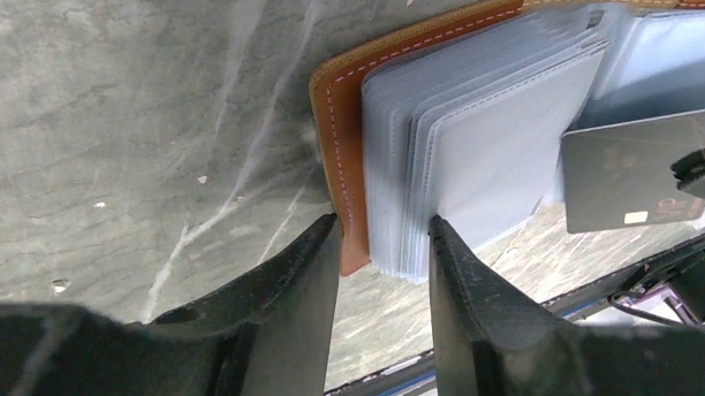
1. Where's the open card holder seen at <335, 107> relative to the claw, left or right?
Left.
2. If the hand keeps moving straight where it points, how far until the fingertips are level with the grey credit card seen at <627, 176>? Round it.
Close to 3 cm.
3. Is the grey credit card seen at <627, 176> leftward or rightward of the gripper?
Confirmed: right.
